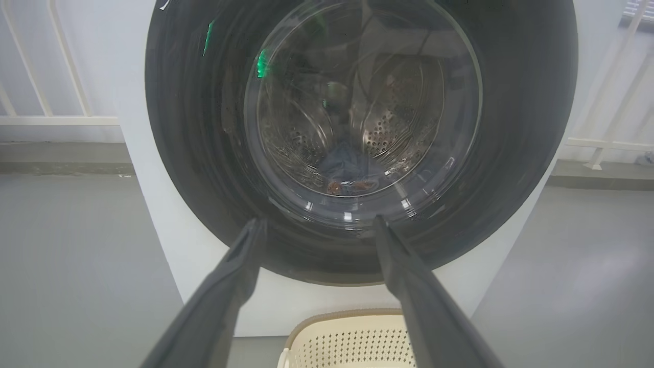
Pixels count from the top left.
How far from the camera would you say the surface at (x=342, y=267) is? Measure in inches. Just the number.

16.3

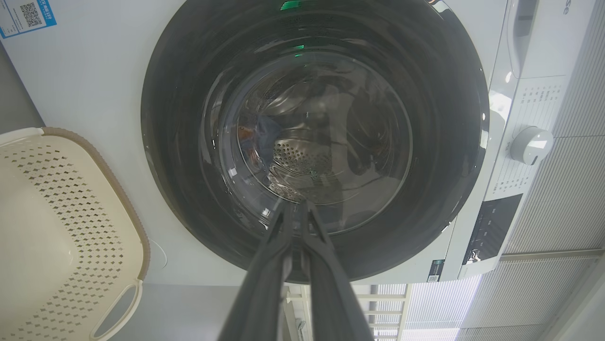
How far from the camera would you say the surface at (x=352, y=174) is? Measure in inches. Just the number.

16.4

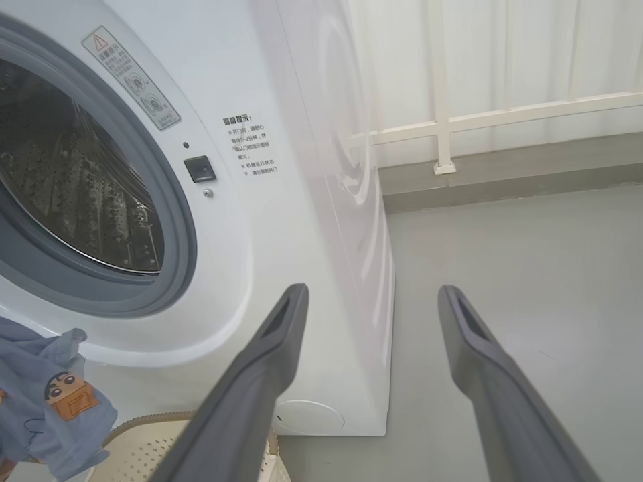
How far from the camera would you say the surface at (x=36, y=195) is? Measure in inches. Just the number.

24.3

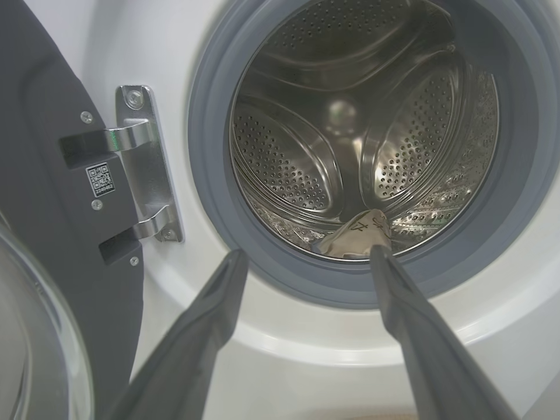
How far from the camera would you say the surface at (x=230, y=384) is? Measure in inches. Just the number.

16.4

